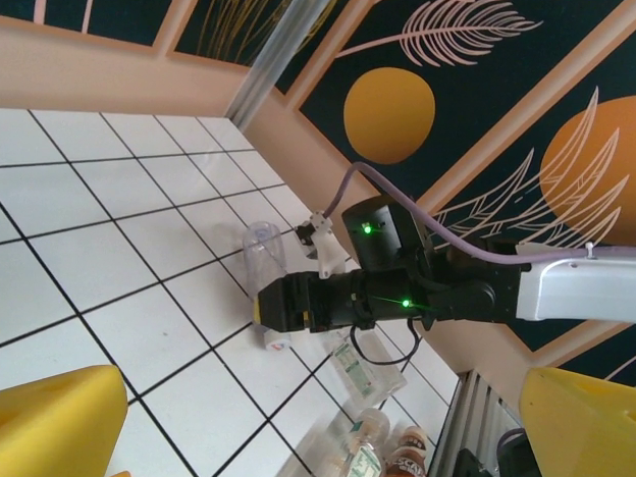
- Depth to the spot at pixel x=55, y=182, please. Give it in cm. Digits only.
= 47.2
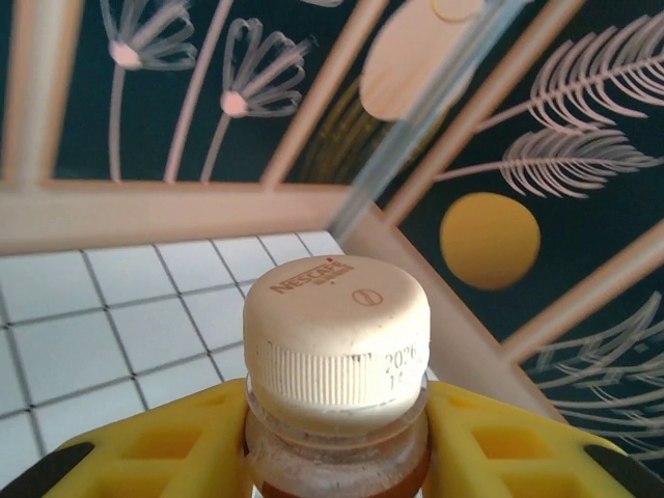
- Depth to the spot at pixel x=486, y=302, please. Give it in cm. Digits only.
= 75.6
